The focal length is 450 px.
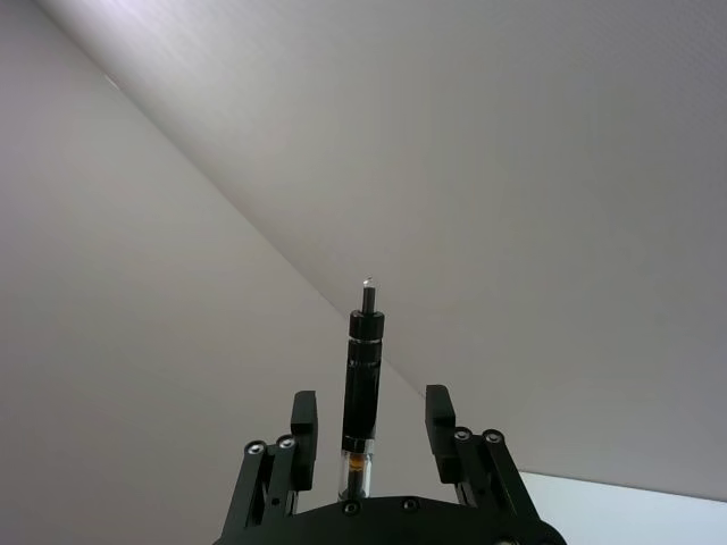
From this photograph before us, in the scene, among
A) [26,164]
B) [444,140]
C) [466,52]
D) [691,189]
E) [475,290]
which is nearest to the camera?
[691,189]

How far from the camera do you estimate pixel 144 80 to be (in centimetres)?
78.0

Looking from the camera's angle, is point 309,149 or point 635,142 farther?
point 309,149

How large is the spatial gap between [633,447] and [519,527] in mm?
435

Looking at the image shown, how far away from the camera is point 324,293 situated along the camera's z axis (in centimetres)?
87.5

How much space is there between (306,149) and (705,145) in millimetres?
389

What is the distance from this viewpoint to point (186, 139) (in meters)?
0.828

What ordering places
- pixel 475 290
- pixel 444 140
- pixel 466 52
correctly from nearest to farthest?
pixel 466 52 < pixel 444 140 < pixel 475 290

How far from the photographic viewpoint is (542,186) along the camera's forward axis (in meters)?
0.300

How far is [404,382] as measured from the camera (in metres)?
0.882

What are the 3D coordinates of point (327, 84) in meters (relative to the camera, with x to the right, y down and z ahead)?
(-0.031, -0.169, 0.400)

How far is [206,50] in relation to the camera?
53.0 cm

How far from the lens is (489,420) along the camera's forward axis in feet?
2.247

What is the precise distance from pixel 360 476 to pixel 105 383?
2.379ft

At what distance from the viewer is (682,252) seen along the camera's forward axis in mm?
258

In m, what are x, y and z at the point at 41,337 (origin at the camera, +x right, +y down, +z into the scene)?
(-0.523, 0.106, 0.723)

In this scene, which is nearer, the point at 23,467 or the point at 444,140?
the point at 444,140

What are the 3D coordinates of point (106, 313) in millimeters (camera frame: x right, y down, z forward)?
(-441, 71, 766)

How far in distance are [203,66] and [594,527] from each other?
721 millimetres

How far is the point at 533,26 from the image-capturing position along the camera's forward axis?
232 millimetres

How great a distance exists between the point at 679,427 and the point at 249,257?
727 millimetres

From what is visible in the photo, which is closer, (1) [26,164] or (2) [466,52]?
(2) [466,52]

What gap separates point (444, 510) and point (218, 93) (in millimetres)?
603
